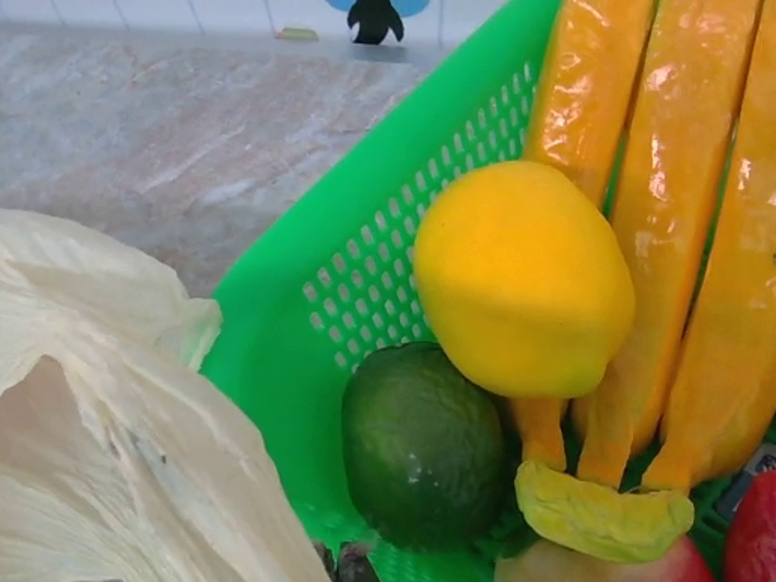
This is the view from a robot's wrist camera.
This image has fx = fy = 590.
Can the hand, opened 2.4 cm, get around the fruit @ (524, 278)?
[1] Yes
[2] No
[2] No
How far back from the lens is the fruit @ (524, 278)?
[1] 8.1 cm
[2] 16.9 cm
[2] 16.9 cm
